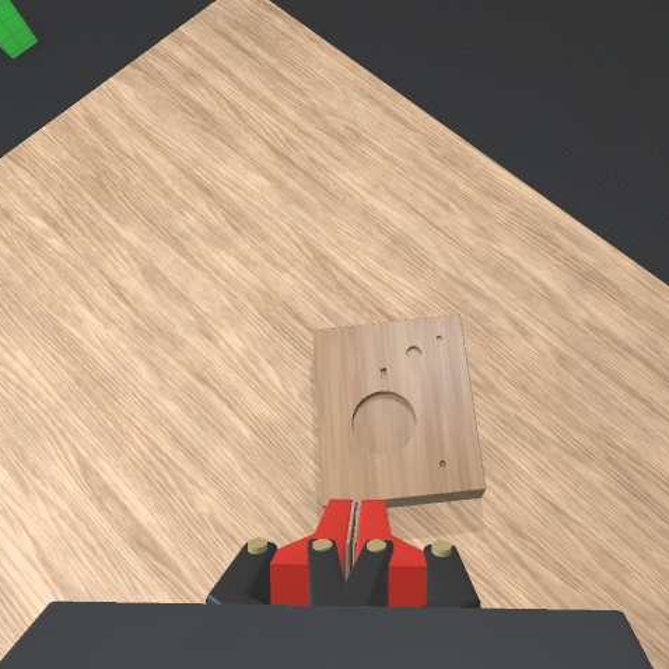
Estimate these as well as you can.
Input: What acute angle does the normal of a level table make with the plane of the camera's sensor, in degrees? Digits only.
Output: 66
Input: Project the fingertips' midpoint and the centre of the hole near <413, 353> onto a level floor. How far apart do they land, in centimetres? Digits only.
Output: 15.8
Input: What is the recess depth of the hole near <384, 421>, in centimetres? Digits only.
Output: 0.9
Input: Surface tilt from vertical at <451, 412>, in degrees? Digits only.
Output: 90
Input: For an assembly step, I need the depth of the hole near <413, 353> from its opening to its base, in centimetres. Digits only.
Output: 0.5
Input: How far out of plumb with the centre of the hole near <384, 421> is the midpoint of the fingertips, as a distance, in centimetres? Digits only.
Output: 10.4
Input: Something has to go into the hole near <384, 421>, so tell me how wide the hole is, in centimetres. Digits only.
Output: 4.8
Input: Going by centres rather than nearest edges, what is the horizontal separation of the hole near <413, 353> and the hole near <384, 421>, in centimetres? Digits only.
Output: 5.8
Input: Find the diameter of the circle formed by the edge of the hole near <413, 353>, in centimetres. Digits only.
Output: 1.2
